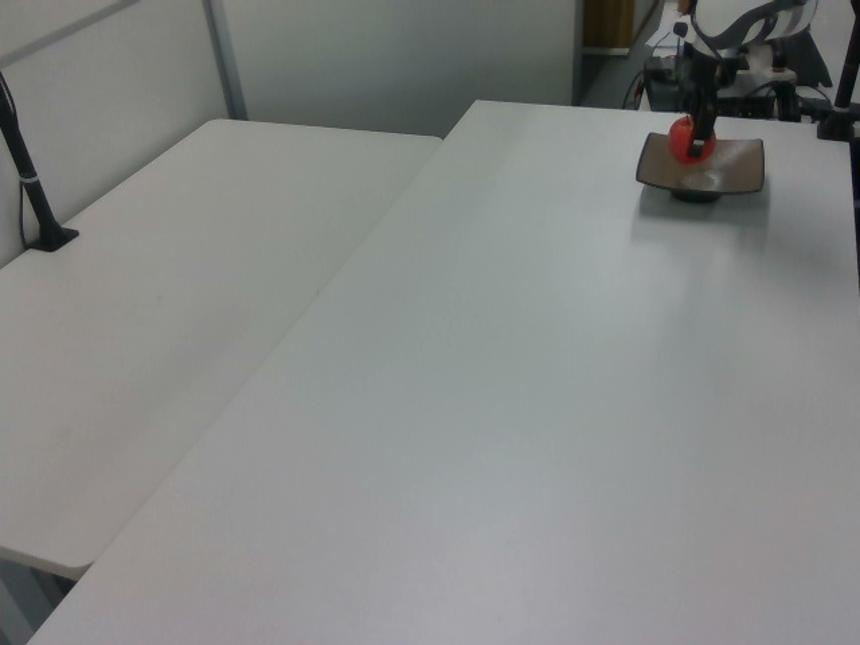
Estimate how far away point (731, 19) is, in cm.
113.5
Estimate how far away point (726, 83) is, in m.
1.33
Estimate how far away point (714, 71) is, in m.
1.32
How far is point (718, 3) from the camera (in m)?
1.14
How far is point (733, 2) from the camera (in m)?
1.12
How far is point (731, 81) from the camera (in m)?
1.34
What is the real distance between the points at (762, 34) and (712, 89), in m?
0.17
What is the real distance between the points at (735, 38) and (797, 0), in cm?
10.7
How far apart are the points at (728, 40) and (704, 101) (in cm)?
19.7
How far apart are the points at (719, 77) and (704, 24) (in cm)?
17.5
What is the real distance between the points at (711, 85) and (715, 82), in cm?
0.7
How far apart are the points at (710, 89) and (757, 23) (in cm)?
21.9
